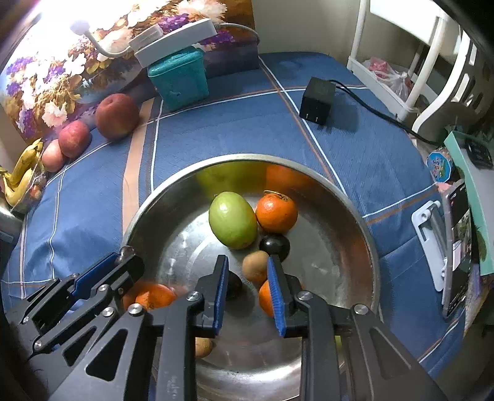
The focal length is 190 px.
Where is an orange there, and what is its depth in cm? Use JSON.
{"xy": [277, 213], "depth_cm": 15.2}
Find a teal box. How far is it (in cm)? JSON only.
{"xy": [177, 76], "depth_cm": 20.2}
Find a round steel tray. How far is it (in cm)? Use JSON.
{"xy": [333, 258], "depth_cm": 16.2}
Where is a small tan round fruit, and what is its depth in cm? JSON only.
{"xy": [254, 265], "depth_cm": 14.9}
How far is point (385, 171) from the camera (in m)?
0.191
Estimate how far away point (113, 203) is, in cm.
20.1
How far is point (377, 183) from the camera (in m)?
0.187
